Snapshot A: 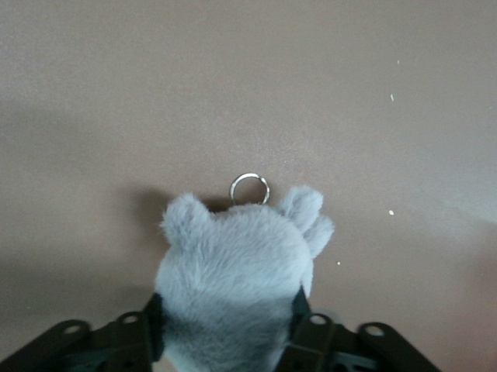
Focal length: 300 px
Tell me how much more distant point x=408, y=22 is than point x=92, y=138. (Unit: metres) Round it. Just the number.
0.06
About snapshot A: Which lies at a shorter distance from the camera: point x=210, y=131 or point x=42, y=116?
point x=42, y=116
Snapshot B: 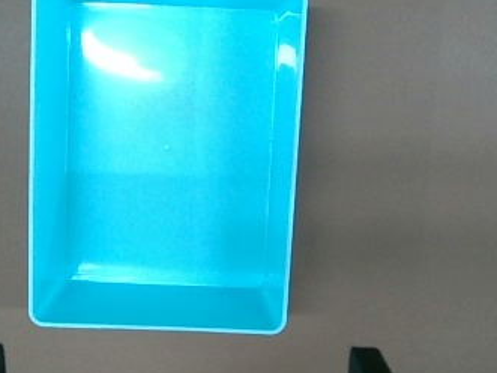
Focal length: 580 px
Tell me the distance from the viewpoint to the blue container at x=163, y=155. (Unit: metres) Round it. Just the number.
0.62
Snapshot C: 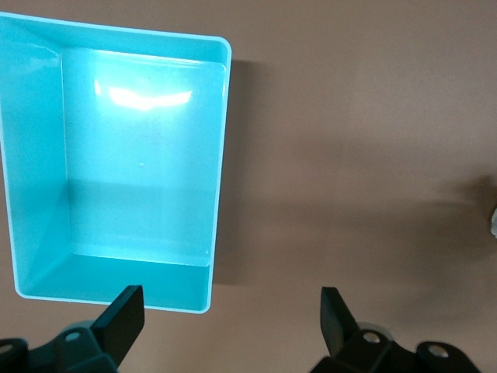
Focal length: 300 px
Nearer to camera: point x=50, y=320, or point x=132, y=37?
point x=132, y=37
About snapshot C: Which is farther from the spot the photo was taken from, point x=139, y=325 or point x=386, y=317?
point x=386, y=317
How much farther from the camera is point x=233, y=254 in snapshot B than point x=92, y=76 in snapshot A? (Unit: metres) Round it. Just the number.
0.51
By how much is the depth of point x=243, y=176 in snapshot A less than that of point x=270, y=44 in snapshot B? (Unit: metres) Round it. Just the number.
0.44
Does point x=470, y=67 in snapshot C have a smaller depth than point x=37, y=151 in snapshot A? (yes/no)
No
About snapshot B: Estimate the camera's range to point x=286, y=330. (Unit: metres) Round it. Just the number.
0.67
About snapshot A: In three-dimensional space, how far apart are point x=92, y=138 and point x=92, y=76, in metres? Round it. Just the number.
0.03
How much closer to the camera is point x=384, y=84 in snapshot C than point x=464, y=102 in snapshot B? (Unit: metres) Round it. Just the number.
0.23
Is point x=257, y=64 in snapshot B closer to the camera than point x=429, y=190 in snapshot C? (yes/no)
No
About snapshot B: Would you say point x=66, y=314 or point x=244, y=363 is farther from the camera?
point x=244, y=363
